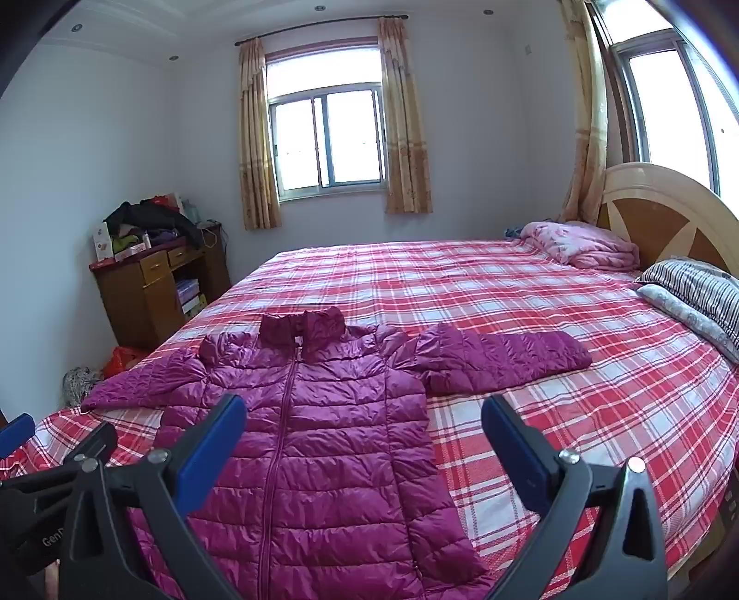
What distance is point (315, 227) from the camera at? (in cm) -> 252.7 centimetres or so.
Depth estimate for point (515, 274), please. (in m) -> The camera is 0.960 metres from point (515, 274).
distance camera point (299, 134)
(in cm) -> Its depth is about 223.8 centimetres.
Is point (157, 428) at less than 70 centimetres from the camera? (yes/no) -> yes
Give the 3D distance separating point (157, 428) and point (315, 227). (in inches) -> My estimate is 93.8 inches.
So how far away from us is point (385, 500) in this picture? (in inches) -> Approximately 10.7 inches.
